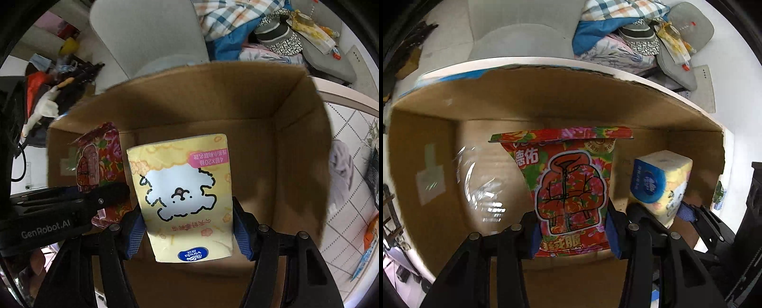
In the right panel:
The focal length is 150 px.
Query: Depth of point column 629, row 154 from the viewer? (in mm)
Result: 189
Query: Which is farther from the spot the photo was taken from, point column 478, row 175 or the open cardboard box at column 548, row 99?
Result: point column 478, row 175
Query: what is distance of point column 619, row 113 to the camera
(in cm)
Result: 12.6
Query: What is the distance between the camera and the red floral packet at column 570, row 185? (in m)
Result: 0.091
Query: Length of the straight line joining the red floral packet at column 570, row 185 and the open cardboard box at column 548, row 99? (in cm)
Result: 6.2
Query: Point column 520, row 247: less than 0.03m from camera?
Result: No
